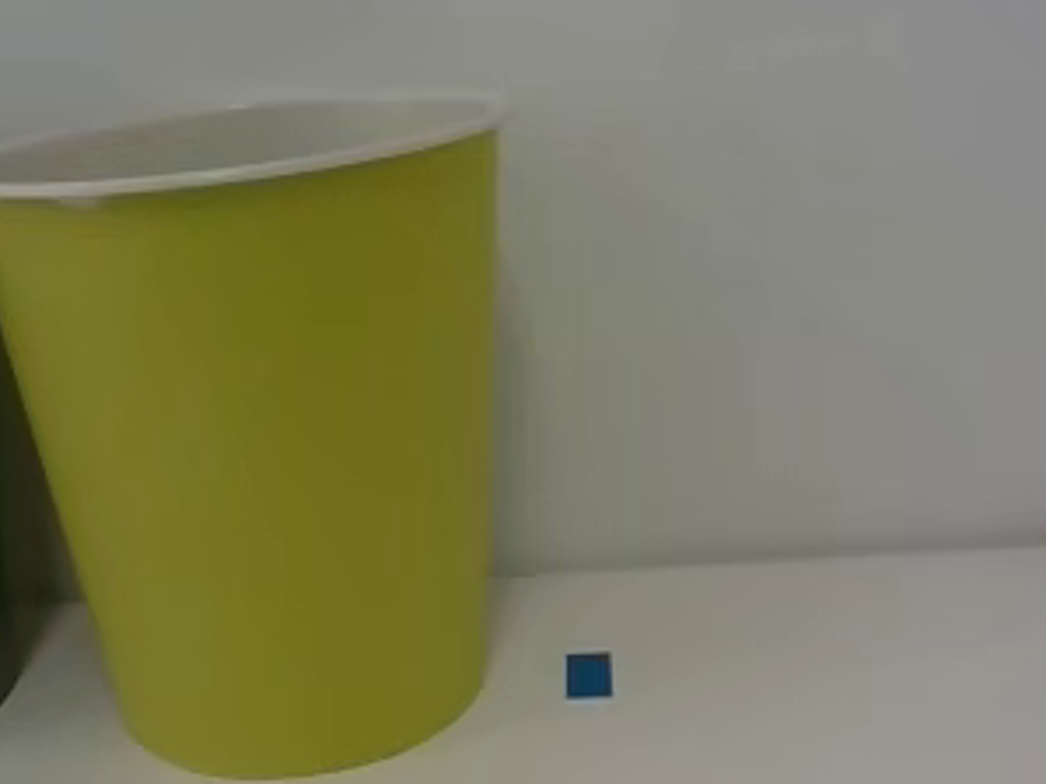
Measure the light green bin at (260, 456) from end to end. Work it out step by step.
Real span ≈ 28.6 cm
Opposite edges: (213, 113), (332, 770)
Span in pixels = √((332 − 213)² + (770 − 113)²) = 668 px
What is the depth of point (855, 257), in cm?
59.9
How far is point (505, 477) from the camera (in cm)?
66.0
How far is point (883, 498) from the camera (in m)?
0.649
